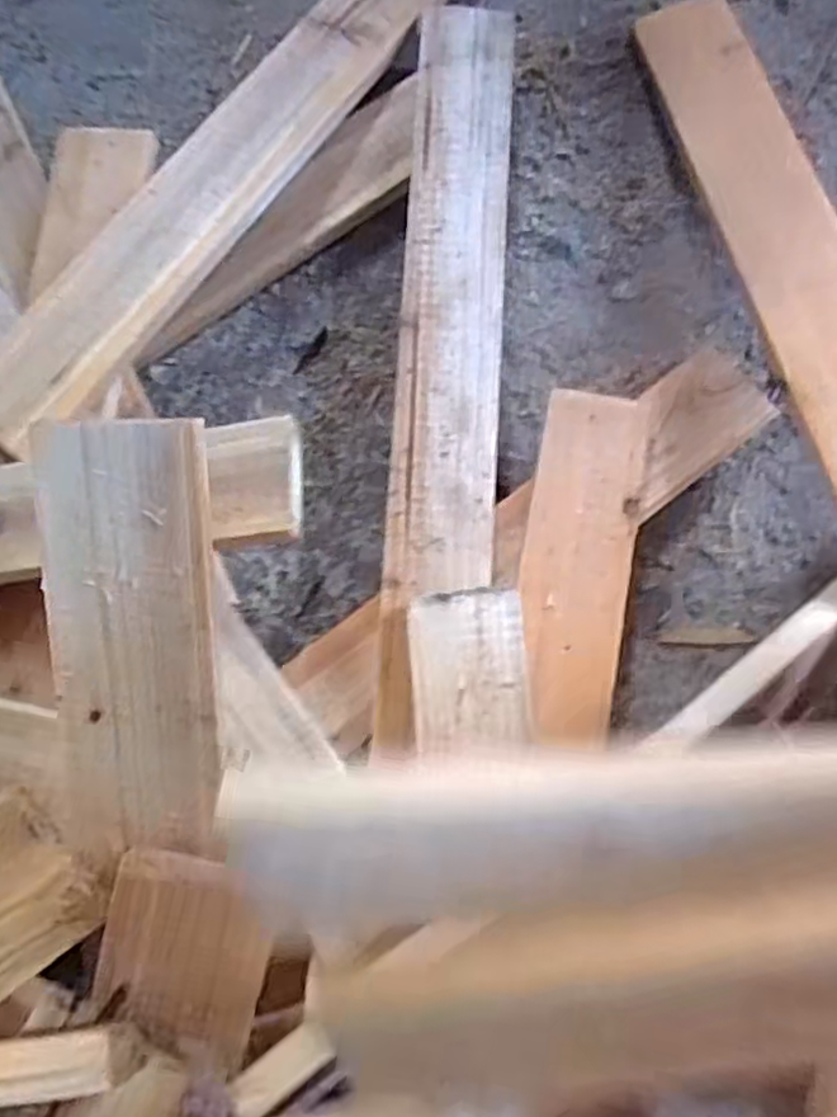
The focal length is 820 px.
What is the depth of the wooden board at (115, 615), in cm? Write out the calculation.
Opposite edges: (115, 420), (145, 851)
Physical size ≈ 16.5 cm
Size in the image = √((145 - 115)² + (851 - 420)²) = 432 px
Distance = focal length × physical size / size in the image = 820 × 16.5 / 432 = 31.3 cm
